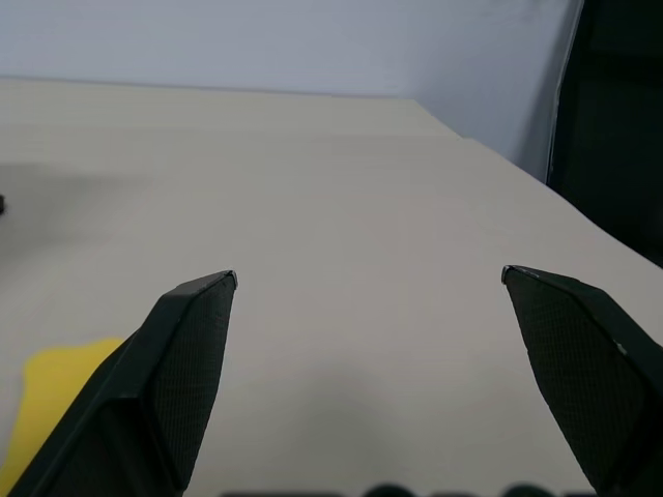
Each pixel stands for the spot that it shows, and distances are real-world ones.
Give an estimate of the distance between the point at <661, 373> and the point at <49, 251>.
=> ~28.8 centimetres
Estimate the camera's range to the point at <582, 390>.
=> ~7.3 centimetres
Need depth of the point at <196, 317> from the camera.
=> ~7.7 centimetres
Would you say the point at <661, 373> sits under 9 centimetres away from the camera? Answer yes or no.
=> yes
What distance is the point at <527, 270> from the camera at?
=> ~9.4 centimetres
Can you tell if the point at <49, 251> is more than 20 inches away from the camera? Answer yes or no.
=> no
